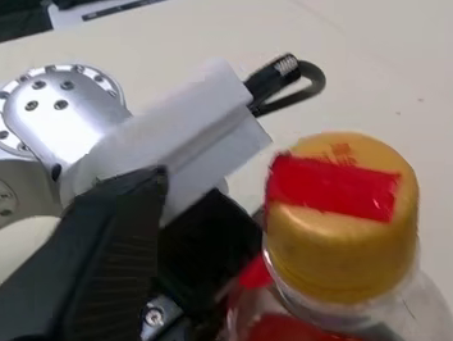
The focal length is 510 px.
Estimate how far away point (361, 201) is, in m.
0.093
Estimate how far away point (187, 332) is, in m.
0.162
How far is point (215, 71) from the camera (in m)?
0.137
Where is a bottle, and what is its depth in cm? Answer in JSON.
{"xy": [341, 332], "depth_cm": 11.1}
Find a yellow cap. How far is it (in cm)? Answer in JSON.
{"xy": [335, 258], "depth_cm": 9.1}
